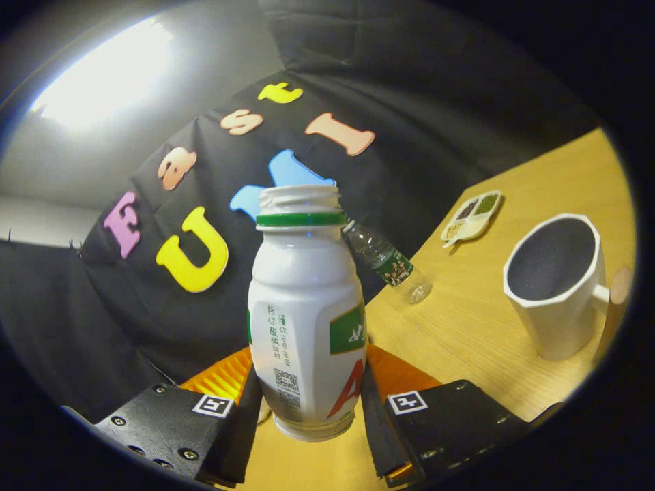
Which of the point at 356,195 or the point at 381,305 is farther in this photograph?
the point at 356,195

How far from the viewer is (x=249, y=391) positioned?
2.99 inches

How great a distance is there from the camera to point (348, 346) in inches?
3.38

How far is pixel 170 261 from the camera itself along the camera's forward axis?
2.531ft

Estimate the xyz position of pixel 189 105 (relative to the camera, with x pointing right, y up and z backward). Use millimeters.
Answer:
(-836, 1030, -922)

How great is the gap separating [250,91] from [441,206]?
1.180 metres

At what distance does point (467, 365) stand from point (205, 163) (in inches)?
45.27

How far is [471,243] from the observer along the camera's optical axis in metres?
0.401

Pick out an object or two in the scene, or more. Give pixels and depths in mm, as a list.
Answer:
- table (471,320): 214 mm
- bottle (307,307): 78 mm

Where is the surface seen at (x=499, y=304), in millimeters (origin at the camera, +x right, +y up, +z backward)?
(200, -74, -192)

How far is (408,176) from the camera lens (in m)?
0.786

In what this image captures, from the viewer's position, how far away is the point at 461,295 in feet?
0.926

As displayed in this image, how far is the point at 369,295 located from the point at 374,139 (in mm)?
701

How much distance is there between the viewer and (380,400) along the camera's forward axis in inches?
2.63

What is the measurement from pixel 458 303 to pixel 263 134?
0.997m

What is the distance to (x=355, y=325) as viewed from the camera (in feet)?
0.289

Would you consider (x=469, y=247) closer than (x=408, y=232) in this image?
Yes

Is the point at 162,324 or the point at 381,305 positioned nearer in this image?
the point at 381,305
